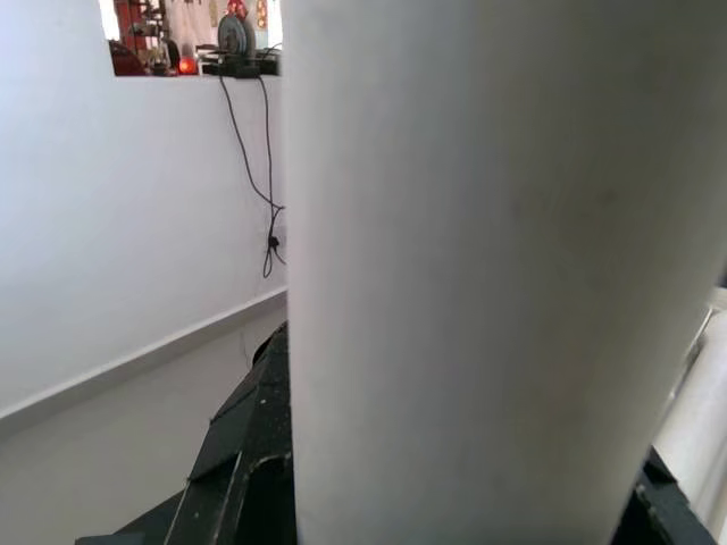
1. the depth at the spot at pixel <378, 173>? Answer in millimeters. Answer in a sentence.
The distance between the lens and the spot at pixel <378, 173> is 47 millimeters.
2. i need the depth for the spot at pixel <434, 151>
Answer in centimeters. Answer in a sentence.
In camera coordinates, the spot at pixel <434, 151> has a depth of 4.6 centimeters.
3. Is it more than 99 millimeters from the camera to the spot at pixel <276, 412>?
No.
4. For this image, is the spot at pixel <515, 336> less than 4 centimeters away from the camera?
No.
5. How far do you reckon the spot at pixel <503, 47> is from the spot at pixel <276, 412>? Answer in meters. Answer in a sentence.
The actual distance between the spot at pixel <503, 47> and the spot at pixel <276, 412> is close to 0.058 meters.
